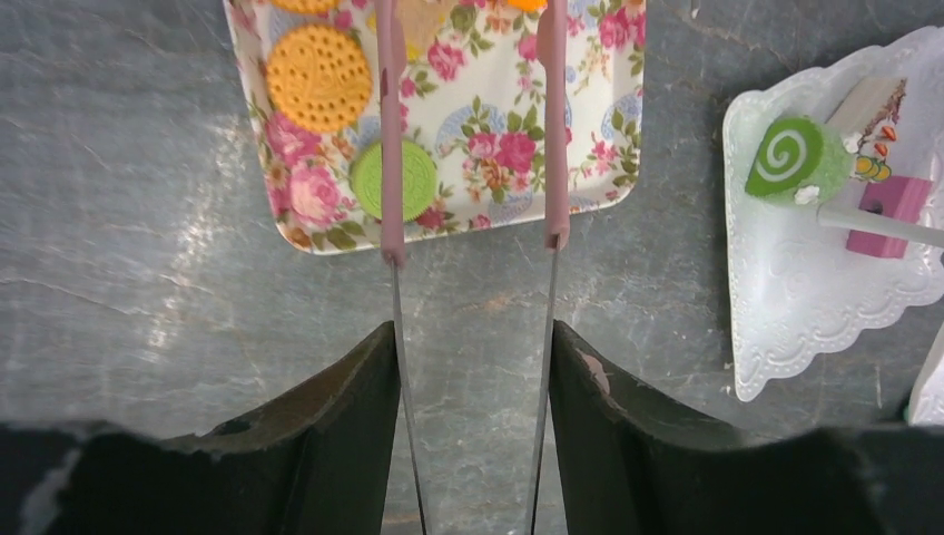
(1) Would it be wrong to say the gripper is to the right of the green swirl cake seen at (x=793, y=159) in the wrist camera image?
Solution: yes
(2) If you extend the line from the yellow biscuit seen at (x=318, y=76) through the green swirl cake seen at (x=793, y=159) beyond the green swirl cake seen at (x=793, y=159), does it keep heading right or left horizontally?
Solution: right
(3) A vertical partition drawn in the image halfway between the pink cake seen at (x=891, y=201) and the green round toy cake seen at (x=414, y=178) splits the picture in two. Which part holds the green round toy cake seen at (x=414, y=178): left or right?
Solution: left
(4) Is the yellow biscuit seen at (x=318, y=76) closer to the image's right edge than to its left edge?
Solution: no
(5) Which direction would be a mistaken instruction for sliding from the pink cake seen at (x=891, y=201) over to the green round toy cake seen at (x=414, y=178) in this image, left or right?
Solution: right
